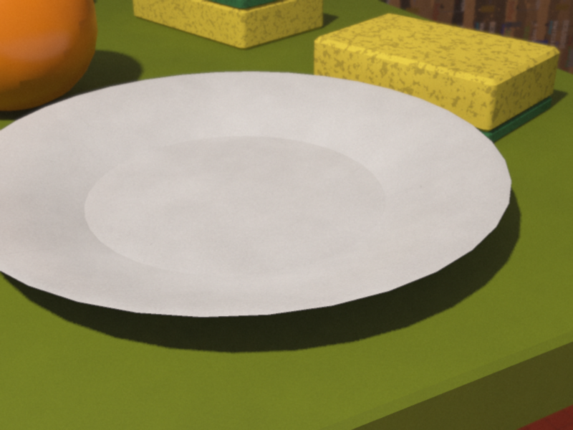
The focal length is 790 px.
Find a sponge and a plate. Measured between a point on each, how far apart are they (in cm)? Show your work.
Sponge: at (445, 68), depth: about 33.5 cm
Plate: at (241, 193), depth: about 28.9 cm
Gap in the image plane: about 10.1 cm
Depth gap = 33.5 - 28.9 = 4.6 cm
Total distance = sqrt(gap in the image plane^2 + depth gap^2) = sqrt(10.1^2 + 4.6^2) = 11.1 cm
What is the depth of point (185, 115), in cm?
34.2
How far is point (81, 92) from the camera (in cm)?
39.6
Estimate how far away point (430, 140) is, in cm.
30.7
